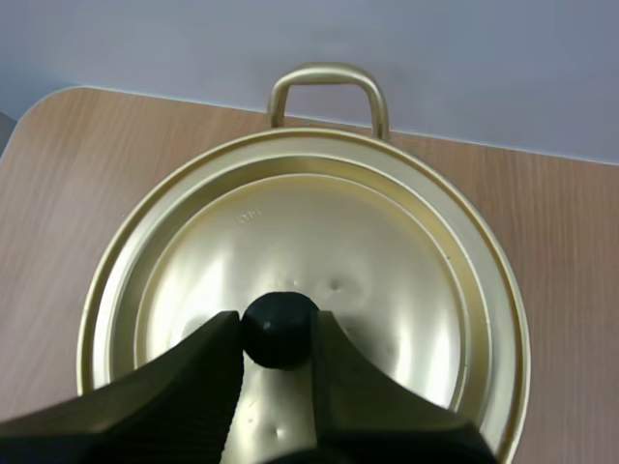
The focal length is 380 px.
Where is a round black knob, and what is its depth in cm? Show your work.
Pixel: (279, 328)
Endpoints: (270, 367), (283, 292)
Apparent span = √((283 − 270)² + (367 − 292)²) = 76 px
Real span ≈ 2.5 cm
Depth = focal length × real span / apparent span = 380 × 2.5 / 76 = 12.5 cm
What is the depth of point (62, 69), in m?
0.263
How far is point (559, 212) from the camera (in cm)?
21.8
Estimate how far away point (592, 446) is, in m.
0.188
